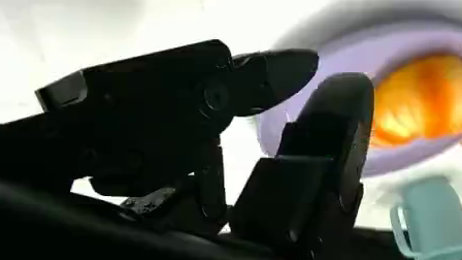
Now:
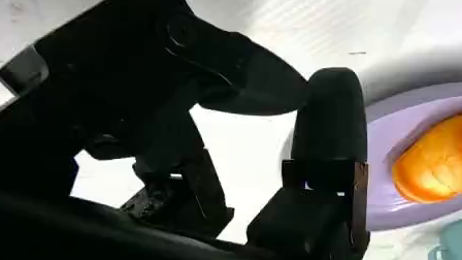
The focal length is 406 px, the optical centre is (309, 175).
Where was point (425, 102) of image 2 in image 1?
[386, 35]
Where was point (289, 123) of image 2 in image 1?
hidden
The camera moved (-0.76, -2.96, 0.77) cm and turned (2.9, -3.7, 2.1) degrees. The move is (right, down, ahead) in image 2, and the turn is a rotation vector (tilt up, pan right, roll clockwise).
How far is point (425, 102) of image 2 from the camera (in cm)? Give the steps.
In image 1: (386, 35)
Lens distortion: small
Corrected for the turn = (386, 35) rotated by (-2.9, 3.7, -2.1) degrees = (407, 53)
Shift in y = 53 - 102 = -49 px
Pixels from centre = 53 - 175 = -122 px
Depth = (focal length * move down - pixels from centre * move ahead) / shift = (406 * (-2.96) - (-122) * 0.77) / (-49) = (-1201.76 - (-93.94)) / (-49) = -1107.82 / (-49) = 22.6 cm
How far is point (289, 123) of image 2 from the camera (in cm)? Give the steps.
In image 1: hidden, so can't triangulate
Depth by eye ≈ 26.1 cm
